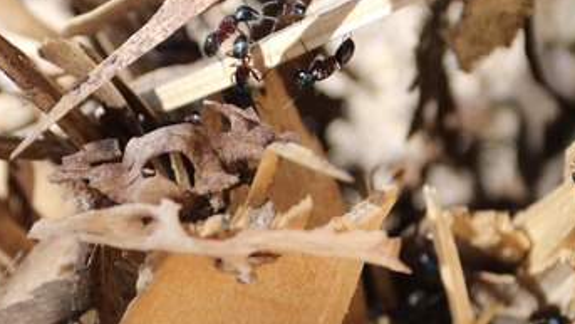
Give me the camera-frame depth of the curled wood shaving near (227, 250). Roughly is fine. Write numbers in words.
Twelve centimetres.
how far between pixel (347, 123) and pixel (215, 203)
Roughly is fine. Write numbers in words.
Three centimetres.
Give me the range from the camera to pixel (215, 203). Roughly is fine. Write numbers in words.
Twelve centimetres.
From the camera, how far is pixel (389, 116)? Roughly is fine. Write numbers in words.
Fifteen centimetres.
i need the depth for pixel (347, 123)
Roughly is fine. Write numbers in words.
Fifteen centimetres.
